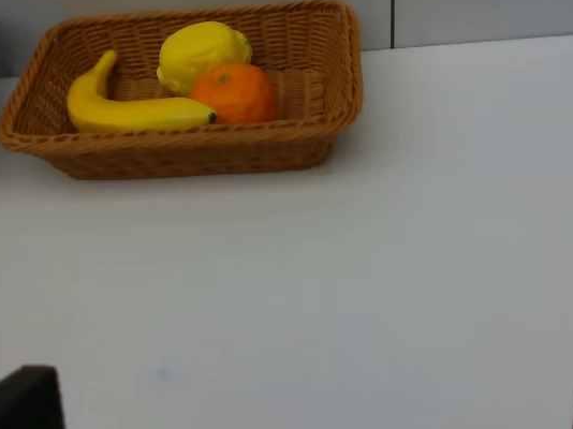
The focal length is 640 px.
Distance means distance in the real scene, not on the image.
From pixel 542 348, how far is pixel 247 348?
195mm

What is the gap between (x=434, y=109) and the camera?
600 millimetres

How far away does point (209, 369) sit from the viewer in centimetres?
43.6

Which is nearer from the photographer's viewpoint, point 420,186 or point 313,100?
point 420,186

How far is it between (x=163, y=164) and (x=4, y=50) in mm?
268

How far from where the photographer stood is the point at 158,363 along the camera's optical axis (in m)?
0.445

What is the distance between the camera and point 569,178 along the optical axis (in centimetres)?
51.8

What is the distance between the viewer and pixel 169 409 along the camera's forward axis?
1.375 ft

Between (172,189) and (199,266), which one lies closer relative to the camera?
(199,266)

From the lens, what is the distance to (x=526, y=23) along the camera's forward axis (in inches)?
25.46

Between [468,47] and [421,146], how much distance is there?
0.527ft

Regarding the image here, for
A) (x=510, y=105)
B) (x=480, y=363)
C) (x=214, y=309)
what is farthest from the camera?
(x=510, y=105)

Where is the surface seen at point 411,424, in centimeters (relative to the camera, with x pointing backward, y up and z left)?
(-39.1, -12.8, -7.6)

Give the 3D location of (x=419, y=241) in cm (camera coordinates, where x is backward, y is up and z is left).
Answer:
(-49.1, -2.1, -10.1)

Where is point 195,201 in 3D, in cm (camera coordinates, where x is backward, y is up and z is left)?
(-55.4, 1.1, 7.7)

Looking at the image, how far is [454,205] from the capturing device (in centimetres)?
51.3

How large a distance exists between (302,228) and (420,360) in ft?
0.486

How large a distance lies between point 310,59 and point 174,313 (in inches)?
11.86

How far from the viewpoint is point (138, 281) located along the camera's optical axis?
0.499 m

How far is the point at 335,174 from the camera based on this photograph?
0.556 m

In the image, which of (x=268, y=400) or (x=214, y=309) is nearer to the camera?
(x=268, y=400)

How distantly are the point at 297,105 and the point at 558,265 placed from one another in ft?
0.899

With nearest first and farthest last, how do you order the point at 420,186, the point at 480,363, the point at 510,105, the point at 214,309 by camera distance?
the point at 480,363 → the point at 214,309 → the point at 420,186 → the point at 510,105
